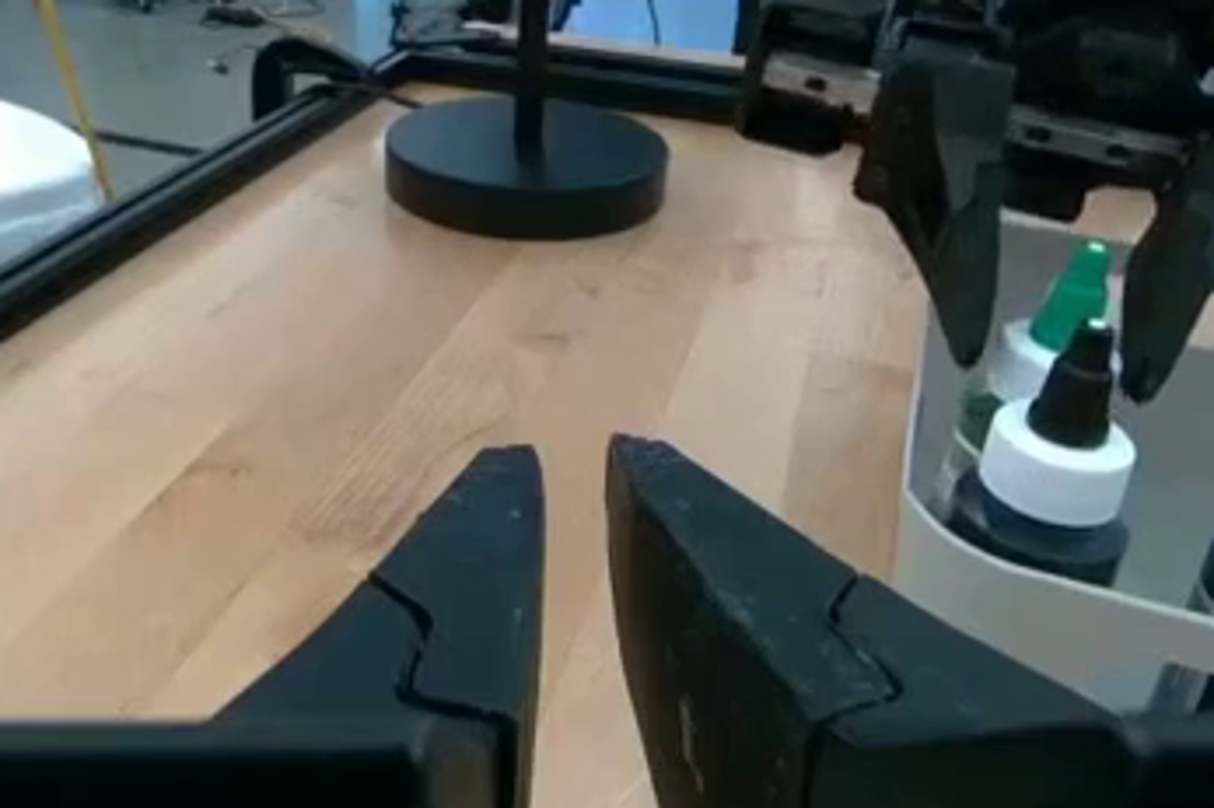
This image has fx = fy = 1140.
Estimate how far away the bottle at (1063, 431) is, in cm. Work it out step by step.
Physical size ≈ 5.1 cm
Edge pixels: (1027, 563), (1093, 323)
Size in pixels = √((1093 − 1027)² + (563 − 323)²) = 249 px
Depth = focal length × physical size ÷ size in pixels = 1140 × 5.1 ÷ 249 = 23.3 cm
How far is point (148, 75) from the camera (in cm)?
352.4
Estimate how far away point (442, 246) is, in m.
0.556
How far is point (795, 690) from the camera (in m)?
0.063
